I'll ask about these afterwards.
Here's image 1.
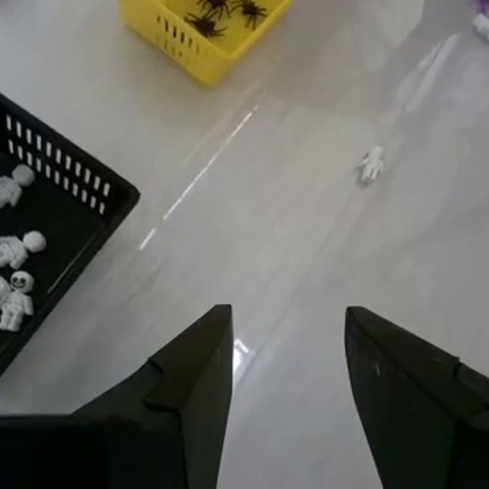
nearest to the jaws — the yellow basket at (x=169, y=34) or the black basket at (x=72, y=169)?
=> the black basket
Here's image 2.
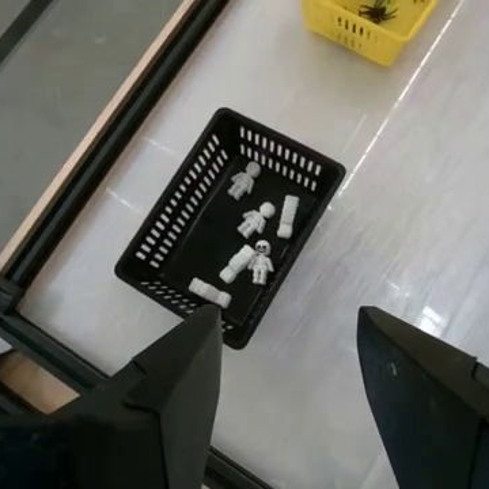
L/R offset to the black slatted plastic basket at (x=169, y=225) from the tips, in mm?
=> left by 77 mm
